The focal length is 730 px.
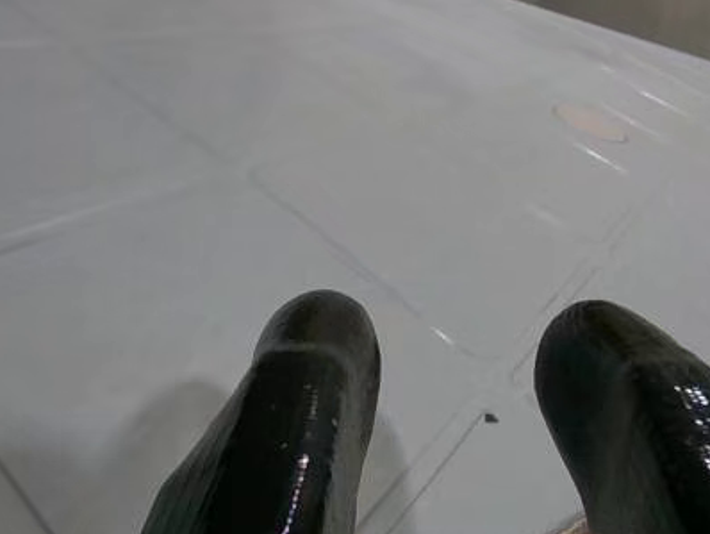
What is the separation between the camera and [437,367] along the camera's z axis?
186 mm

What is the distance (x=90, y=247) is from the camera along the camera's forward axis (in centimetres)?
18.8

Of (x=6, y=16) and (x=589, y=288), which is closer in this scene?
(x=589, y=288)

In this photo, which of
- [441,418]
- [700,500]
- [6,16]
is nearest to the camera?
[700,500]

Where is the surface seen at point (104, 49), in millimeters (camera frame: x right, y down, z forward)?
(-102, -89, 306)

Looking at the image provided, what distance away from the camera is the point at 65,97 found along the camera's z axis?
0.257 metres

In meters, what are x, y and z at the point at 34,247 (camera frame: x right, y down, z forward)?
(-0.077, -0.005, 0.182)

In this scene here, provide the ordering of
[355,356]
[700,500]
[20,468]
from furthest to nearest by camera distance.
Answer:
[20,468] → [355,356] → [700,500]

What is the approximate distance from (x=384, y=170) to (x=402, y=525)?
0.168m

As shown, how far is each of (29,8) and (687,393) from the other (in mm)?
329

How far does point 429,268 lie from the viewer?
0.752 ft

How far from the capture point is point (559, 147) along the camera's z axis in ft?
1.236

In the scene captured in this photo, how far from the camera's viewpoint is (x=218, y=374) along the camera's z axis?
0.163m

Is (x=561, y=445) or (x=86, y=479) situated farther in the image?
(x=86, y=479)

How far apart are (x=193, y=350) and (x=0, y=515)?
0.178ft

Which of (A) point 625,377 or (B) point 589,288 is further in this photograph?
(B) point 589,288

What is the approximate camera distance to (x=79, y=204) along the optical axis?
8.01 inches

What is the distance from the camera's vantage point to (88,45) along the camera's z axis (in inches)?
11.98

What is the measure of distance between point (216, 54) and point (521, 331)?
0.206 metres

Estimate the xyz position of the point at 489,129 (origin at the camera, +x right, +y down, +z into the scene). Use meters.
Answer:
(0.070, -0.070, 0.368)

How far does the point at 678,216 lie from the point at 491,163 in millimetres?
100

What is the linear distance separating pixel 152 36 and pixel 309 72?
0.074 metres

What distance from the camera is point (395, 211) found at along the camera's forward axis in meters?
0.256
